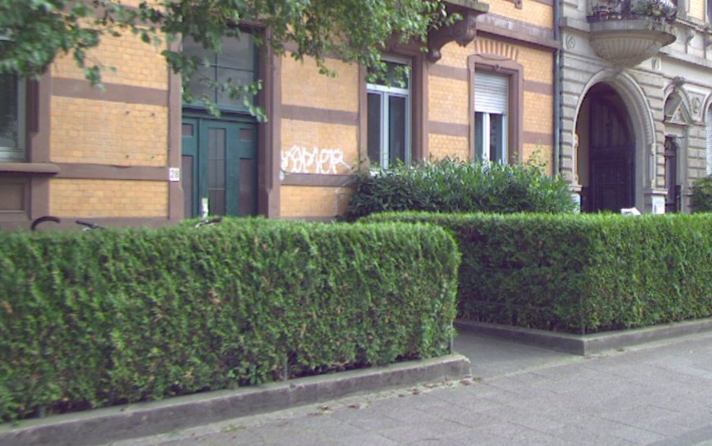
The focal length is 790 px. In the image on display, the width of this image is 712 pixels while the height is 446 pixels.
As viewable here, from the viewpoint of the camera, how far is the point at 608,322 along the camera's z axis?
778 centimetres

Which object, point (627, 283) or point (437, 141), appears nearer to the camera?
point (627, 283)

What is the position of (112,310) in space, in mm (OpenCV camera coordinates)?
(-1433, 495, 4859)

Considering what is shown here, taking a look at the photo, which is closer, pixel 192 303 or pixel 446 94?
pixel 192 303

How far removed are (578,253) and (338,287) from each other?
114 inches

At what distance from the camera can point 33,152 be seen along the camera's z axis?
947 centimetres

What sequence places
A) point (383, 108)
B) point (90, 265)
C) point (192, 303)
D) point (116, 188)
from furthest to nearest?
1. point (383, 108)
2. point (116, 188)
3. point (192, 303)
4. point (90, 265)

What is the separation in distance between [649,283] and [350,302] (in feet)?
12.0

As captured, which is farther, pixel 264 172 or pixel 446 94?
pixel 446 94

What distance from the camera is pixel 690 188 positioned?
1915 cm

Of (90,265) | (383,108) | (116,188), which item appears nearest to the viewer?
(90,265)

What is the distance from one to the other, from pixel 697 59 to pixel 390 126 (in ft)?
33.2

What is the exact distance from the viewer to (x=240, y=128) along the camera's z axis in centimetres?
1149

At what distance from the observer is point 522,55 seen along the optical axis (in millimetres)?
15045

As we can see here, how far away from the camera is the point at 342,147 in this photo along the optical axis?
40.5 ft

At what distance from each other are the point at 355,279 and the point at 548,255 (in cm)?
278

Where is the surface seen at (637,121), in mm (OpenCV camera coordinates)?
(6548, -2268, 17981)

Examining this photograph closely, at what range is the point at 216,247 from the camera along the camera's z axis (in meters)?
5.23

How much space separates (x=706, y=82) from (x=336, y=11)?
1695cm

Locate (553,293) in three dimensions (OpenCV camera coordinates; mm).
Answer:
(1966, 678, 7798)

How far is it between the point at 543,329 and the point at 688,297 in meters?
1.87

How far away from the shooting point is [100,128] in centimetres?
996

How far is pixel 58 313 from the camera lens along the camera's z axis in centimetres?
467
